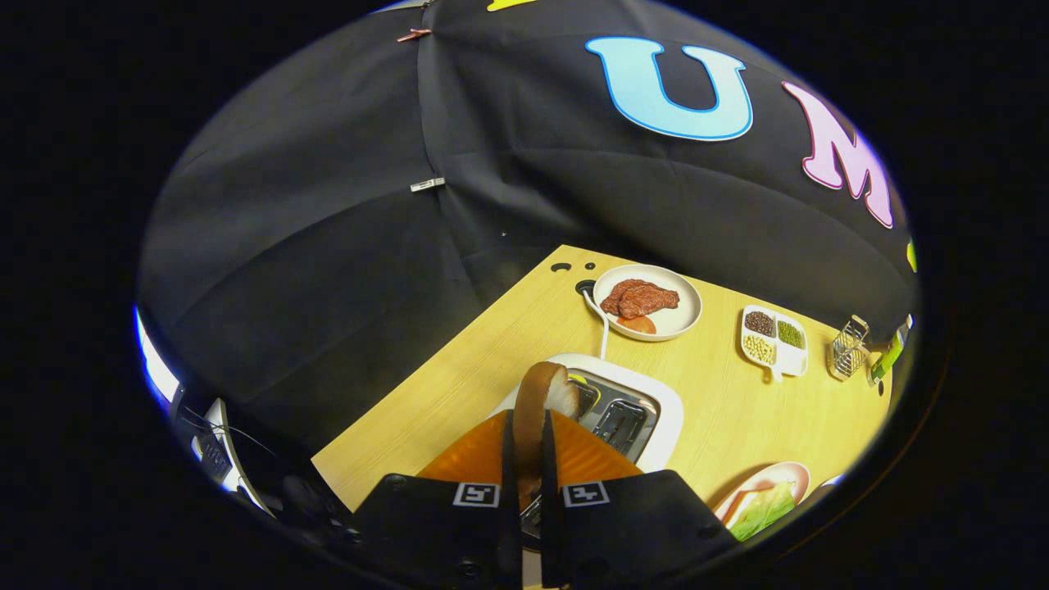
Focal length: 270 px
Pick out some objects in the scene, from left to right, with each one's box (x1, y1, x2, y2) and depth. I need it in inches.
- white plate: [593, 265, 702, 342]; 17.1 in
- cooked meat steak: [619, 284, 679, 320]; 18.3 in

